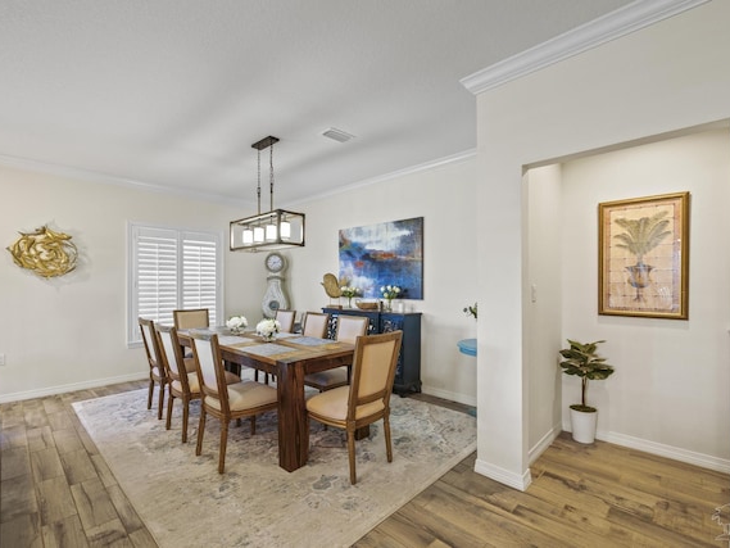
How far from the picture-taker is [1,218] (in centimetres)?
403

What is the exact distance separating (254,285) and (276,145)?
322 cm

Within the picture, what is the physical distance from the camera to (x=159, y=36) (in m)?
1.99

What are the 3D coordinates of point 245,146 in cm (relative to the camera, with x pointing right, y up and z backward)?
(-120, 129, -359)

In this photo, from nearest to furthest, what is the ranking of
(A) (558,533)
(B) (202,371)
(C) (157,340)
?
1. (A) (558,533)
2. (B) (202,371)
3. (C) (157,340)

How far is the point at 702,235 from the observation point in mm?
2449

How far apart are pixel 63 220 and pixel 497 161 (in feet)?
16.4

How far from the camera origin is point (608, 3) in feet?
5.68

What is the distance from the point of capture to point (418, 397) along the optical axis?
4.04 metres

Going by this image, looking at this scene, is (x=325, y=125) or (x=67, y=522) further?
(x=325, y=125)

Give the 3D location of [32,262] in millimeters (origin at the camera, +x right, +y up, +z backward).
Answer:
(-3808, 134, -4137)

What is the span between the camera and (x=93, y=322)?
457 centimetres

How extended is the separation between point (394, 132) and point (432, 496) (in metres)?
2.90

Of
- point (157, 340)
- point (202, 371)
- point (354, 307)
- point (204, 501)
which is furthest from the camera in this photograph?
point (354, 307)

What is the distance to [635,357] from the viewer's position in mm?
2716

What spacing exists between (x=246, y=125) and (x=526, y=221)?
2.43 metres

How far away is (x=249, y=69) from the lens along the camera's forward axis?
229cm

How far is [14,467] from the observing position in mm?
2575

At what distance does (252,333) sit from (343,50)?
9.43 ft

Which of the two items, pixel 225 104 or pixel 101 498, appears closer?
pixel 101 498

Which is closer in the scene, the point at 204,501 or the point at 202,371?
the point at 204,501

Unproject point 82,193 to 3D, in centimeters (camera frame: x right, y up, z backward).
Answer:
(-354, 102, -451)

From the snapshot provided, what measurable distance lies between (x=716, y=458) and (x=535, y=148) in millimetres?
2470
